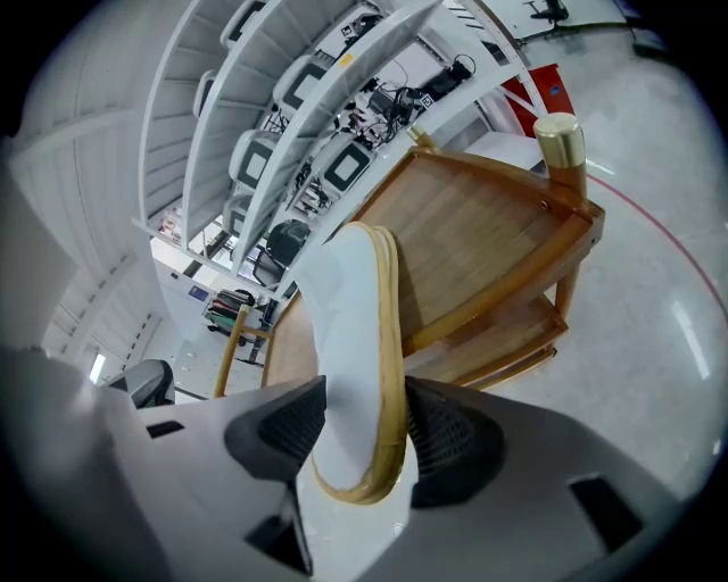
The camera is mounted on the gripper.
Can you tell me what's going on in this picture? A gripper holds a pale, slipper-like item with a tan edge beside a tiered wooden stand, in a workshop-like room with white shelves full of bins and cables.
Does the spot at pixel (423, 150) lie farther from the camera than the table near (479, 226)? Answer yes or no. Yes
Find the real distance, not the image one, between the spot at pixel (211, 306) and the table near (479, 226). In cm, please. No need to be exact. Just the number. 461
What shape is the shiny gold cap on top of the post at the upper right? The gold cap is cylindrical, with a round, flat top.
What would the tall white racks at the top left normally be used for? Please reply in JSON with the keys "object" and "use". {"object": "white racks", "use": "storing bins, equipment and other items"}
